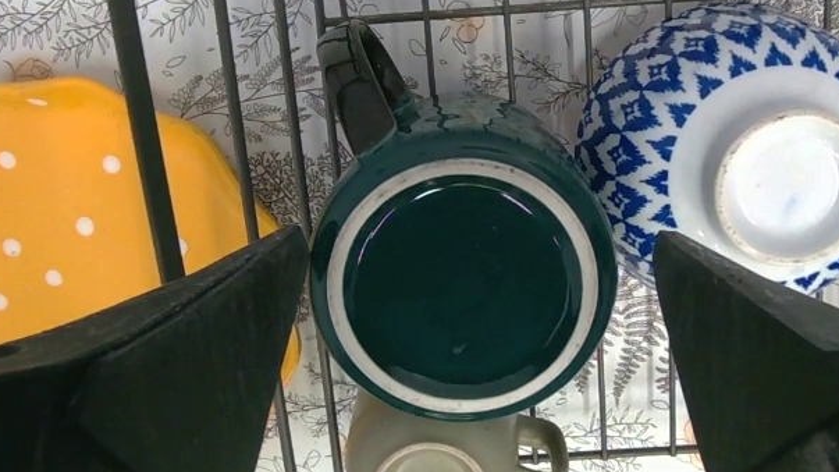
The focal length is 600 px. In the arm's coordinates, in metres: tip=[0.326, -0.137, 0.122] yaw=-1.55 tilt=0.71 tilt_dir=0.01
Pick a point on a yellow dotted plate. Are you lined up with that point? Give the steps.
Yellow dotted plate: pixel (18, 205)
Where the gripper would land if it went straight down: (475, 242)
Error right in the image ≈ -0.196 m
Error up in the image ≈ -0.014 m, after correcting for the viewing angle (in raw pixels, the point is above the landing spot)
Image right, in the arm's axes = (cos(yaw), sin(yaw)) = (cos(-1.55), sin(-1.55)) = (0.021, -1.000)
Image up, in the arm's axes = (-sin(yaw), cos(yaw)) = (1.000, 0.021)
Move = error right × image right + error up × image up = -0.196 × (0.021, -1.000) + (-0.014) × (1.000, 0.021) = (-0.018, 0.196) m
Goal = tip + move = (0.326, -0.137) + (-0.018, 0.196) = (0.308, 0.059) m
Length of the move = √((-0.018)² + 0.196²) = 0.197 m
Lined up (within 0.02 m)? 0.197 ≥ 0.02, so no
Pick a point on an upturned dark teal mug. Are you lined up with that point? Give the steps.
Upturned dark teal mug: pixel (462, 273)
Where the gripper would land if it went straight down: (475, 242)
Error right in the image ≈ -0.003 m
Error up in the image ≈ -0.008 m
Image right, in the arm's axes = (cos(yaw), sin(yaw)) = (cos(-1.55), sin(-1.55)) = (0.021, -1.000)
Image up, in the arm's axes = (-sin(yaw), cos(yaw)) = (1.000, 0.021)
Move = error right × image right + error up × image up = -0.003 × (0.021, -1.000) + (-0.008) × (1.000, 0.021) = (-0.008, 0.003) m
Goal = tip + move = (0.326, -0.137) + (-0.008, 0.003) = (0.318, -0.134) m
Length of the move = √((-0.008)² + 0.003²) = 0.009 m
Lined up (within 0.02 m)? 0.009 < 0.02, so yes
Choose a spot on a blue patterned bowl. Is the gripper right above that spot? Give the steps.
Blue patterned bowl: pixel (742, 148)
Where the gripper would land if it went straight down: (475, 242)
Error right in the image ≈ 0.079 m
Error up in the image ≈ 0.020 m
Image right, in the arm's axes = (cos(yaw), sin(yaw)) = (cos(-1.55), sin(-1.55)) = (0.021, -1.000)
Image up, in the arm's axes = (-sin(yaw), cos(yaw)) = (1.000, 0.021)
Move = error right × image right + error up × image up = 0.079 × (0.021, -1.000) + 0.020 × (1.000, 0.021) = (0.022, -0.079) m
Goal = tip + move = (0.326, -0.137) + (0.022, -0.079) = (0.348, -0.216) m
Length of the move = √(0.022² + (-0.079)²) = 0.082 m
Lined up (within 0.02 m)? 0.082 ≥ 0.02, so no
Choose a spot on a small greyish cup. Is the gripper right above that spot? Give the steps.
Small greyish cup: pixel (455, 461)
Where the gripper would land if it went straight down: (475, 242)
Error right in the image ≈ -0.007 m
Error up in the image ≈ -0.085 m
Image right, in the arm's axes = (cos(yaw), sin(yaw)) = (cos(-1.55), sin(-1.55)) = (0.021, -1.000)
Image up, in the arm's axes = (-sin(yaw), cos(yaw)) = (1.000, 0.021)
Move = error right × image right + error up × image up = -0.007 × (0.021, -1.000) + (-0.085) × (1.000, 0.021) = (-0.085, 0.005) m
Goal = tip + move = (0.326, -0.137) + (-0.085, 0.005) = (0.241, -0.132) m
Length of the move = √((-0.085)² + 0.005²) = 0.085 m
Lined up (within 0.02 m)? 0.085 ≥ 0.02, so no
